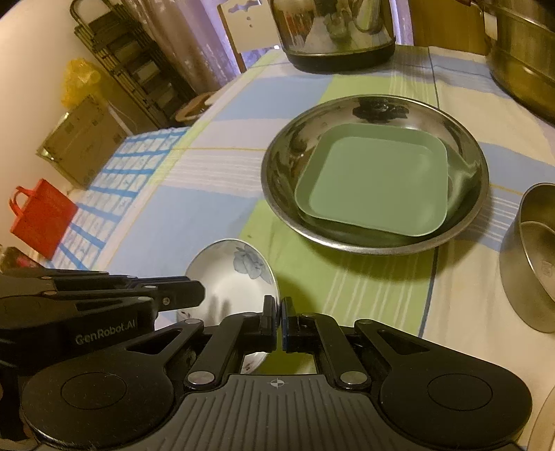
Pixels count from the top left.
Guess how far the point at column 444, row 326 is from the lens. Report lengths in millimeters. 143
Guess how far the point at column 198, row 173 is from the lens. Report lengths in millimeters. 326
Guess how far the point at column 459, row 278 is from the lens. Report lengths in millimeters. 156
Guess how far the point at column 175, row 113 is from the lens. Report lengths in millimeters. 1864
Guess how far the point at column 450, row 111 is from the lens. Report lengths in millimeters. 260
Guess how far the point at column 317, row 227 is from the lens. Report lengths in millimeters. 196
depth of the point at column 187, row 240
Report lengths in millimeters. 264
